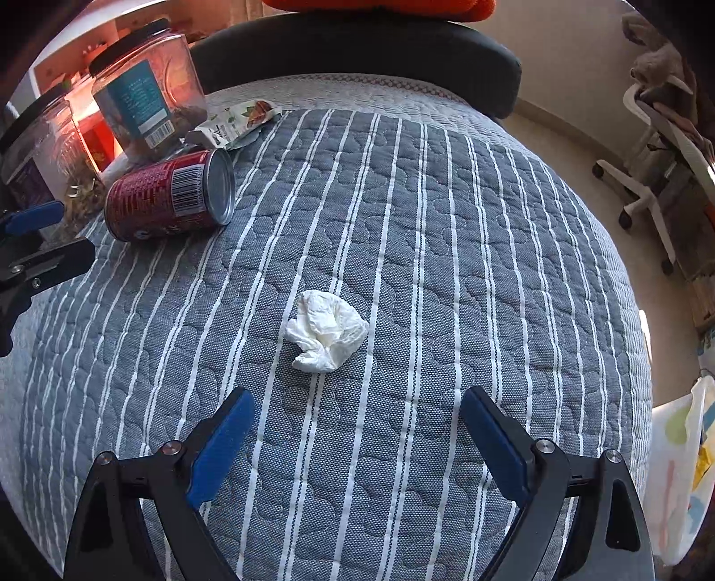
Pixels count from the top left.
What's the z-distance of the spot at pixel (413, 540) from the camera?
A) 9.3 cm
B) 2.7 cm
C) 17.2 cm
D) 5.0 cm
A)
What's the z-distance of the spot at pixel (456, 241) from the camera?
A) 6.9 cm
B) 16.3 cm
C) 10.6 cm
B)
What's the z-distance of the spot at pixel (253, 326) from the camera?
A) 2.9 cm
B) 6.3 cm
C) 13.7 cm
C)
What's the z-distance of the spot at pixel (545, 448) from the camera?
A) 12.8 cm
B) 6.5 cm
B)
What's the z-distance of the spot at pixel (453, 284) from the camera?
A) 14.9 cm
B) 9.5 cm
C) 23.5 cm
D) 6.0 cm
A)
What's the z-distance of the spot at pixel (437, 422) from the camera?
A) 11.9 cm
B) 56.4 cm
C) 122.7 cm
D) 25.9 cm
A)
